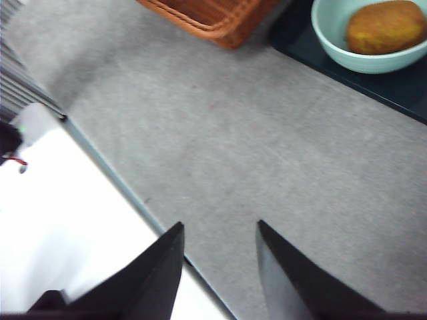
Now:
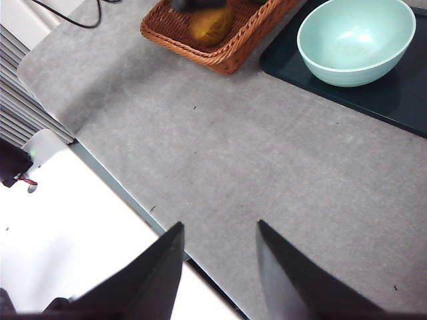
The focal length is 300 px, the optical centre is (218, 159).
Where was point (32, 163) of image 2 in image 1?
[21, 141]
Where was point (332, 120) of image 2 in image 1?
[349, 111]
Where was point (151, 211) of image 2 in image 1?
[145, 203]
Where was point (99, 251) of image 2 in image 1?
[91, 243]
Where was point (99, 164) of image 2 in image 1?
[91, 146]
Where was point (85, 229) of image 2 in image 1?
[77, 218]
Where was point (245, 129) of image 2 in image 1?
[249, 116]
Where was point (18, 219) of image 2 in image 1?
[9, 202]
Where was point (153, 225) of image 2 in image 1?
[147, 218]
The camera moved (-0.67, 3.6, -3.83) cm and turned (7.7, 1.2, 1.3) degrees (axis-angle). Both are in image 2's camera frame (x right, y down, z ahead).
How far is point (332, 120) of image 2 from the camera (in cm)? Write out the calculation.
Same point in image 1: (349, 111)
Lens distortion: small
Without the rotation = (349, 111) rotated by (-7.7, -1.2, -1.3) degrees = (339, 149)
Shift in y = 149 - 120 = 29 px
Pixels from centre = 149 - 159 = -10 px
Depth = (focal length * move down - pixels from centre * move ahead) / shift = (300 * 3.6 - (-10) * (-3.83)) / 29 = (1080 - 38.3) / 29 = 1041.7 / 29 = 35.9 cm
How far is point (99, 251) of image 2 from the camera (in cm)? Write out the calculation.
Same point in image 1: (91, 243)
Lens distortion: small
Without the rotation = (91, 243) rotated by (-7.7, -1.2, -1.3) degrees = (79, 293)
Shift in y = 293 - 251 = 42 px
Pixels from centre = 293 - 159 = 134 px
Depth = (focal length * move down - pixels from centre * move ahead) / shift = (300 * 3.6 - 134 * (-3.83)) / 42 = (1080 - (-513.22)) / 42 = 1593.22 / 42 = 37.9 cm
